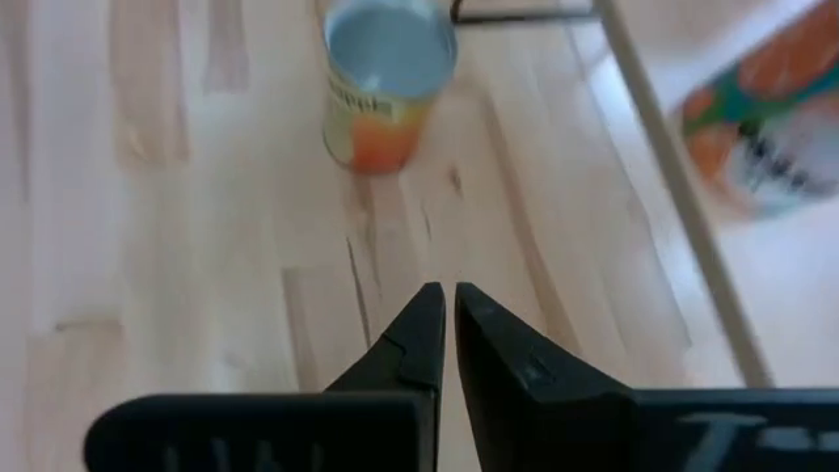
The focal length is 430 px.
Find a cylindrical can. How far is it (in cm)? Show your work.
Position in the image: (391, 45)
Opposite edges: (329, 86), (441, 86)
Size in the image = 441 − 329 = 112 px
Actual size ≈ 5.7 cm
Distance from the camera = focal length × actual size ÷ size in the image = 430 × 5.7 ÷ 112 = 21.9 cm
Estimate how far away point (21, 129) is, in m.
0.255
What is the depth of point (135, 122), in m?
0.271
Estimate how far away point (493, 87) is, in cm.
33.8
